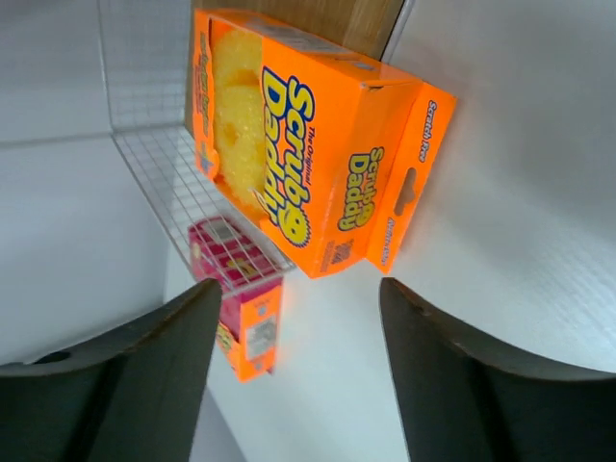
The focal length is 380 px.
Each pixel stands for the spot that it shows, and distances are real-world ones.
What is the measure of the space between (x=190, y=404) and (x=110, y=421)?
48 millimetres

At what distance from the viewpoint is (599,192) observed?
135 millimetres

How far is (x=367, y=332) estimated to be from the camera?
26.2 cm

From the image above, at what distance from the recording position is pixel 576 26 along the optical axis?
12.7cm

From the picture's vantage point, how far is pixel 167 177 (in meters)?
0.491

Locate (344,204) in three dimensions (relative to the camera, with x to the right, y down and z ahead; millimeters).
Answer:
(17, -14, 178)

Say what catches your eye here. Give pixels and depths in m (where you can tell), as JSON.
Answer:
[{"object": "pink-red pack", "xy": [242, 299], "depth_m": 0.313}, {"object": "thin wire grid", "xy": [165, 184]}]

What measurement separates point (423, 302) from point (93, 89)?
0.374 m

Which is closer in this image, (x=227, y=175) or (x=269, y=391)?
(x=227, y=175)

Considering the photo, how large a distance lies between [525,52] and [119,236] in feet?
1.745

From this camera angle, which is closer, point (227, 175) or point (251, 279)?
point (227, 175)

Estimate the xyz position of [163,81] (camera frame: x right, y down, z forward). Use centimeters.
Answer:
(-14.8, -15.6, 38.2)

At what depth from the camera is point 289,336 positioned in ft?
1.163

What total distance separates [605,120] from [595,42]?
0.085 ft

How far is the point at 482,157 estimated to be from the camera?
0.164m

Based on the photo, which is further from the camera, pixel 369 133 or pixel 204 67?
pixel 204 67

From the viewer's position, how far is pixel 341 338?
0.290 m

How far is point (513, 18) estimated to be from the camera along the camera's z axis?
0.140 metres
